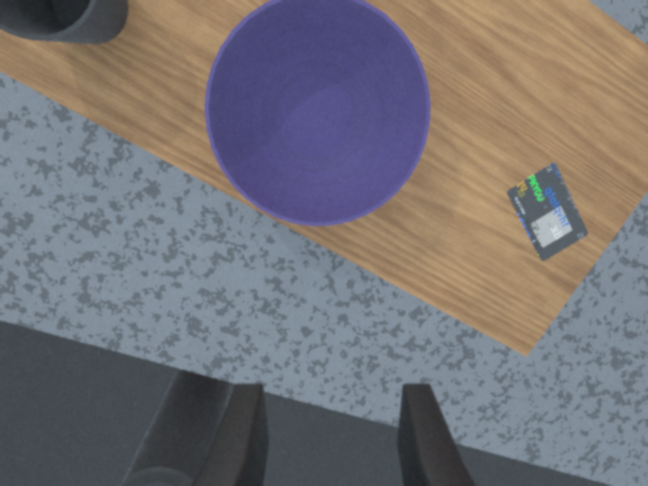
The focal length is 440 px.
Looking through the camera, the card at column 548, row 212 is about 43.2 centimeters away.
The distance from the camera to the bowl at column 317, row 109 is 39.0 centimeters.
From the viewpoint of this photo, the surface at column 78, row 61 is 37.0 centimeters away.
